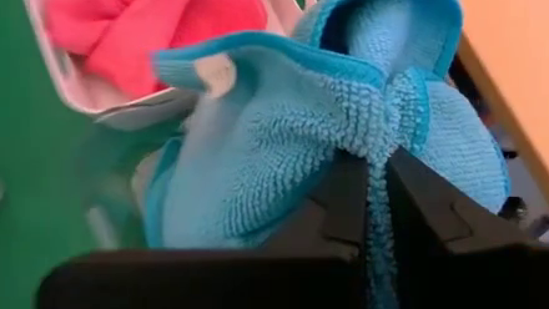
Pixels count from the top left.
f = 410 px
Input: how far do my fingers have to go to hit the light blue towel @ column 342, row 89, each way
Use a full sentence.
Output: Move the gripper 0.7 centimeters to the left, 2.5 centimeters up and 0.7 centimeters back.
